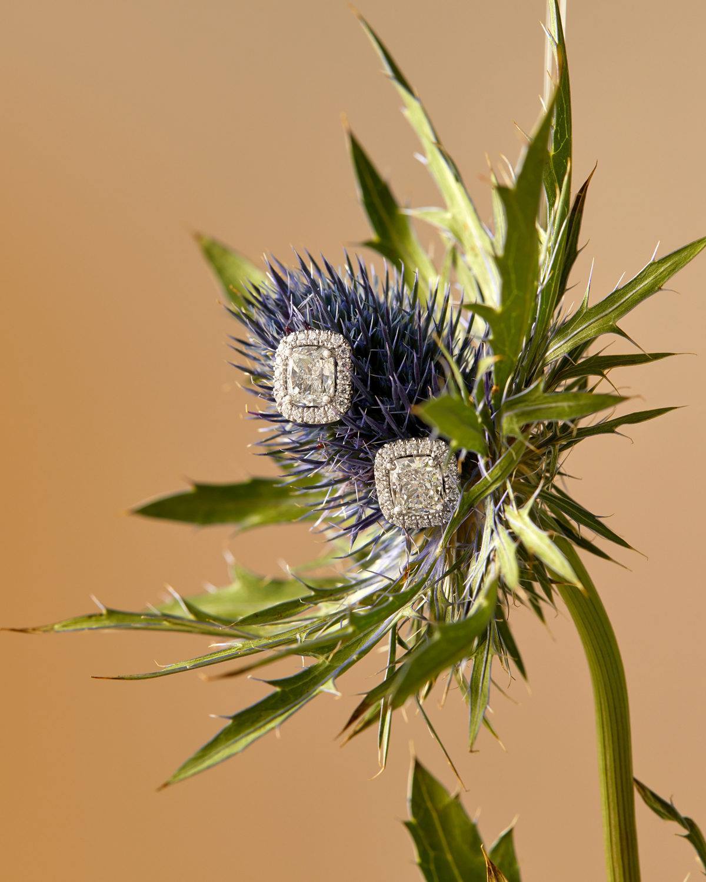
1. Which sits in front relative to the camera, the spot at (290, 321) or the serrated leaf at (519, 257)?
The serrated leaf at (519, 257)
2. Estimate depth: the faceted gemstone at (310, 376). [centimeters]
Around 11.6 centimetres
3. Estimate the camera's range to the pavé diamond setting at (312, 377). [centimeters]
Around 11.6 centimetres
4. Report the depth value at the spot at (349, 369). [centimeters]
Around 11.7 centimetres
5. Is distance camera to the spot at (566, 222) smaller than 23 centimetres? Return a boolean.
True
6. Along the viewing direction, how far away is the spot at (336, 466) in centimeters?
Around 12.3 centimetres
